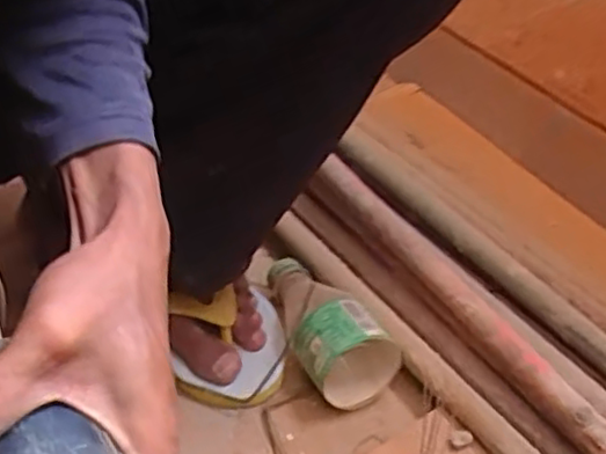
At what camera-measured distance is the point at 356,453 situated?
515 millimetres

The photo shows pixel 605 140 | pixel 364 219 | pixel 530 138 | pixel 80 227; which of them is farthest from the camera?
pixel 530 138

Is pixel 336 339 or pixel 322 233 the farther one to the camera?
pixel 322 233

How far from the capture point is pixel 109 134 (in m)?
0.327

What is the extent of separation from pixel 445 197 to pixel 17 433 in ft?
1.562

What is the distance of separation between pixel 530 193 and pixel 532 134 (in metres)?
0.056

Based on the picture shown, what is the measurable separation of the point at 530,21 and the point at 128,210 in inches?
18.80

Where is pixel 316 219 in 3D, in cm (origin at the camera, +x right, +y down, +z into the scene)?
(1.1, -0.6, 61.7)

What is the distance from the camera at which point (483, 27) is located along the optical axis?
703 mm

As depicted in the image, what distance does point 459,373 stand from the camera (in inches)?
20.80

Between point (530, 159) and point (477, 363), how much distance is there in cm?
27.0

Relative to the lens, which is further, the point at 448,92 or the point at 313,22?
the point at 448,92

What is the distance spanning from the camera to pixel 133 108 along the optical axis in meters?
0.338

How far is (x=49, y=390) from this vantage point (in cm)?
25.1

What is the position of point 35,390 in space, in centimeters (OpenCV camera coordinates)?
(-8.8, 5.4, 24.8)

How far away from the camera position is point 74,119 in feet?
1.090

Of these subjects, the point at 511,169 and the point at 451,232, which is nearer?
the point at 451,232

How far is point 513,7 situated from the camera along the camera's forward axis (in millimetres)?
669

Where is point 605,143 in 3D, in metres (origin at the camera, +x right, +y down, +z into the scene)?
(0.254, -0.071, 0.647)

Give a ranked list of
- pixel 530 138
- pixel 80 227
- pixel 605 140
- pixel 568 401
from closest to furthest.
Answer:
1. pixel 80 227
2. pixel 568 401
3. pixel 605 140
4. pixel 530 138

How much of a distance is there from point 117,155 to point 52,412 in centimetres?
11.5

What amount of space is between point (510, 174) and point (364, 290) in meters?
0.227

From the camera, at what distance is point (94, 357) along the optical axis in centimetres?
26.2
